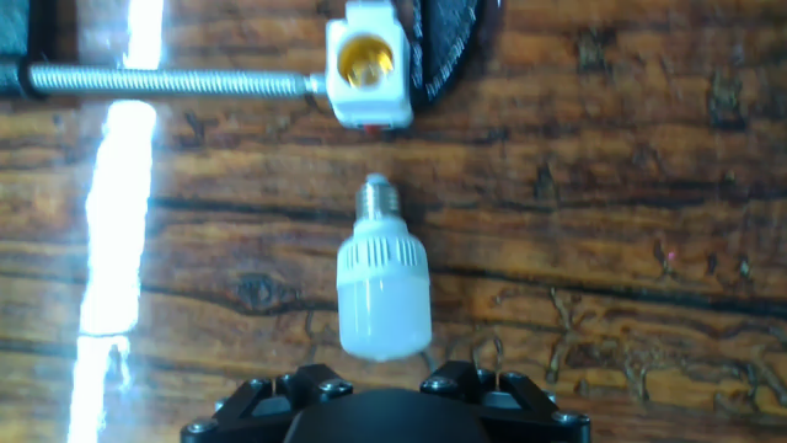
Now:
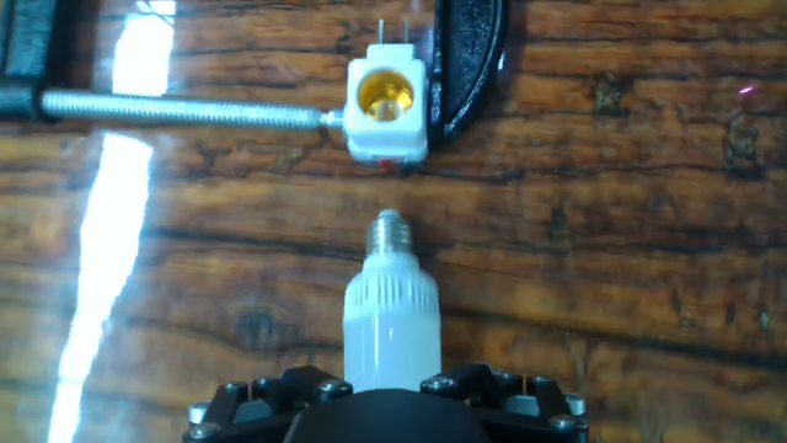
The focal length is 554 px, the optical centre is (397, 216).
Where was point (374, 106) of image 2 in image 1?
[356, 71]
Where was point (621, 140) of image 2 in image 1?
[605, 97]
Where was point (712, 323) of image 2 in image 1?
[694, 273]
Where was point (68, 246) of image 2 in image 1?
[72, 220]
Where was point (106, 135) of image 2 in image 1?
[96, 109]
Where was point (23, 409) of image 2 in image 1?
[42, 370]
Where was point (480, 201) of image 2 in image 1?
[466, 162]
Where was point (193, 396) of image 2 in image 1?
[200, 356]
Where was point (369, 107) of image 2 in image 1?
[351, 73]
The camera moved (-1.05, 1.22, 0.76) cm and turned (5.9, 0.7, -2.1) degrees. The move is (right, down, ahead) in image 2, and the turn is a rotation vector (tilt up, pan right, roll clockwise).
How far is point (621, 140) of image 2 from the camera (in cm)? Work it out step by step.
Match in image 1: (605, 97)
Lens distortion: small
With the camera's turn undone = (605, 97) rotated by (-5.9, -0.7, 2.1) degrees = (597, 163)
Parallax in x = 597 - 621 = -24 px
Pixels from centre = 597 - 397 = 200 px
Depth = (focal length × move right - pixels from centre × move ahead) / parallax = (554 × (-1.05) - 200 × 0.76) / (-24) = (-581.7 - 152) / (-24) = -733.7 / (-24) = 30.6 cm
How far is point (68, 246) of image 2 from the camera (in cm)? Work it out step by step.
Match in image 1: (72, 220)
Lens distortion: small
With the camera's turn undone = (72, 220) rotated by (-5.9, -0.7, 2.1) degrees = (60, 265)
Parallax in y = 265 - 246 = 19 px
Pixels from centre = 265 - 216 = 49 px
Depth = (focal length × move down - pixels from centre × move ahead) / parallax = (554 × 1.22 - 49 × 0.76) / 19 = (675.88 - 37.24) / 19 = 638.64 / 19 = 33.6 cm
